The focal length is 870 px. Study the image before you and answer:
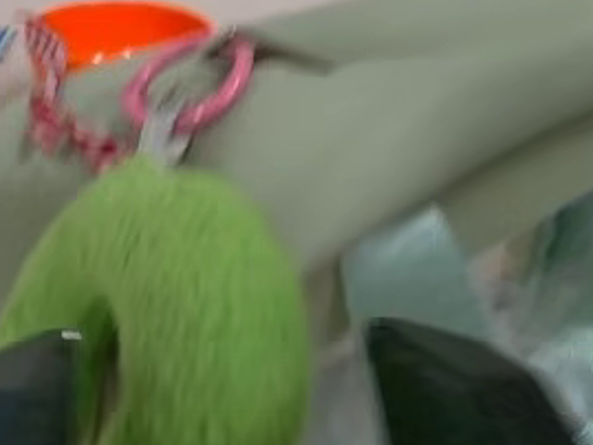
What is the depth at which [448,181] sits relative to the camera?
15.4cm

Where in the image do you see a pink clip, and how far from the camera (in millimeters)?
(192, 87), 144 millimeters

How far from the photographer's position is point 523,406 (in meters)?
0.081

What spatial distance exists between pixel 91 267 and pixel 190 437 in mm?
32

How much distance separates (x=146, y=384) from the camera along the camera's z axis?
3.83 inches

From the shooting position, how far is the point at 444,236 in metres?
0.150

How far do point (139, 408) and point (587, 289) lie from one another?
19.4cm

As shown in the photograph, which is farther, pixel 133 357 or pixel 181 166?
pixel 181 166

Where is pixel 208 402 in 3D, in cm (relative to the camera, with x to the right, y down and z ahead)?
(-1.0, 2.0, 9.5)

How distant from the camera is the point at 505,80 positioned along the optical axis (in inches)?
6.46

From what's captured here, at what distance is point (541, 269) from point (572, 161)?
9.2 centimetres

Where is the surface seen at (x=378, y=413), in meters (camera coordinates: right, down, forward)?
(0.009, 0.021, 0.097)

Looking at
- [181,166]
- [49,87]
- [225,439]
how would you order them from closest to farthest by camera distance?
[225,439], [181,166], [49,87]

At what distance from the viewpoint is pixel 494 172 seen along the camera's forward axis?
0.553ft

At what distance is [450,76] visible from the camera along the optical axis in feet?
0.524

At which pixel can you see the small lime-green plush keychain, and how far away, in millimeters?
[181,351], 97 millimeters

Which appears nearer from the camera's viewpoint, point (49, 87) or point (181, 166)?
point (181, 166)

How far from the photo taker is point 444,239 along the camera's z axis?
0.150 meters
